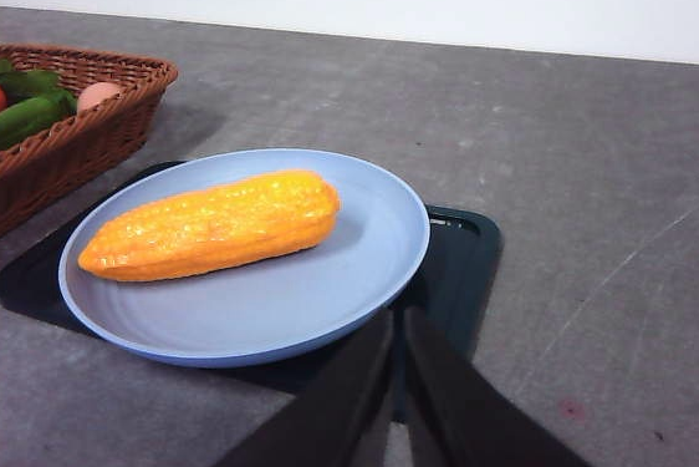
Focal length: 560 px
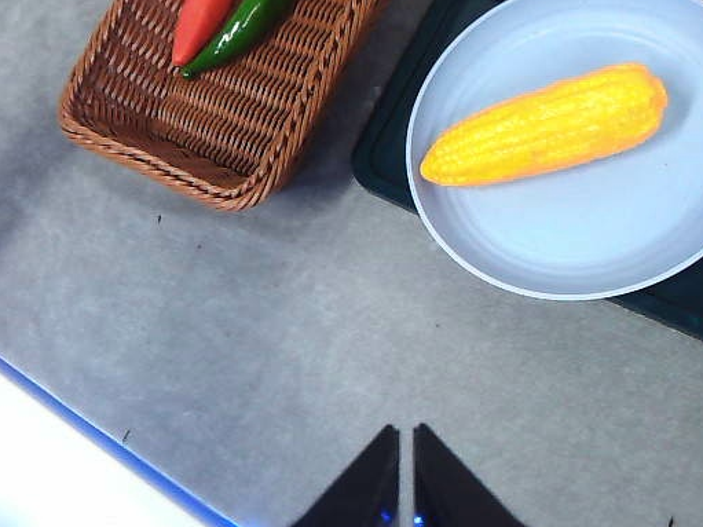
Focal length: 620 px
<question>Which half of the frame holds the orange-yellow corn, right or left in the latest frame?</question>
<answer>Right.</answer>
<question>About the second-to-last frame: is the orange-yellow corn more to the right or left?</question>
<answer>Left.</answer>
